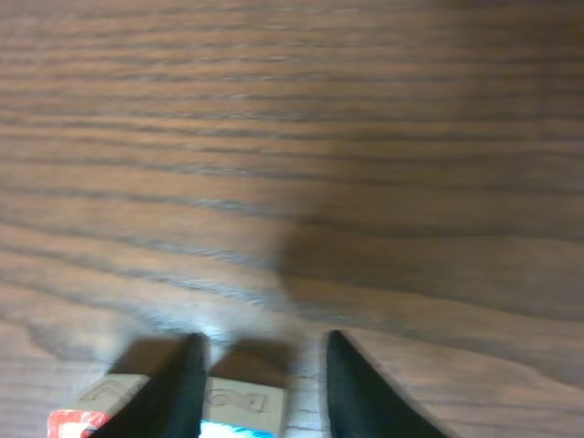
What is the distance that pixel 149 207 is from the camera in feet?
0.463

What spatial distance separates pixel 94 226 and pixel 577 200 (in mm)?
165

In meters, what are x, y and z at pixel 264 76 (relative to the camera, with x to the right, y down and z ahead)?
(-0.010, -0.051, 0.140)

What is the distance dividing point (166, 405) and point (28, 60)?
0.151m

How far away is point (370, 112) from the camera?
0.137m

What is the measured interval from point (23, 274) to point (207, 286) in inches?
2.90

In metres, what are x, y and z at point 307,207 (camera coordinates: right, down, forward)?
(0.005, -0.004, 0.137)

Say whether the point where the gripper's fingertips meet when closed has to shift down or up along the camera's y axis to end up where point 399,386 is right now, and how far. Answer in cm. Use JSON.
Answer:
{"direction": "down", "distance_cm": 2.0}

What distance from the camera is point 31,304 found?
0.143 metres

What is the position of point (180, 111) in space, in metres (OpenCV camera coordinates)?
(-0.041, -0.039, 0.142)

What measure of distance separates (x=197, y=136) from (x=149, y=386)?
0.310 ft

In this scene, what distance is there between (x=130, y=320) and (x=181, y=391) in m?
0.078

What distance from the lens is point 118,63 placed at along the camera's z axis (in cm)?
14.4

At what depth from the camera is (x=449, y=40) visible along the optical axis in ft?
0.445

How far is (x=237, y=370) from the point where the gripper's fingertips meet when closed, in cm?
4.7

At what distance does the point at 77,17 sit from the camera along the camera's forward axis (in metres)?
0.146

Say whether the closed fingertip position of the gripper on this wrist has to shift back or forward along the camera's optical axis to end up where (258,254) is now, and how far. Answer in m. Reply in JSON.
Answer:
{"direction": "forward", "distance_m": 0.043}

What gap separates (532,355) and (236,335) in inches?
3.75

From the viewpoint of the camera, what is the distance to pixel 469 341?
132mm

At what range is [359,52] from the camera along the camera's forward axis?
0.452ft

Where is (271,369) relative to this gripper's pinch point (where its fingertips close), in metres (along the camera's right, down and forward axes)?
(0.001, 0.017, 0.041)

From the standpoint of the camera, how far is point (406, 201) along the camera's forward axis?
13.5cm
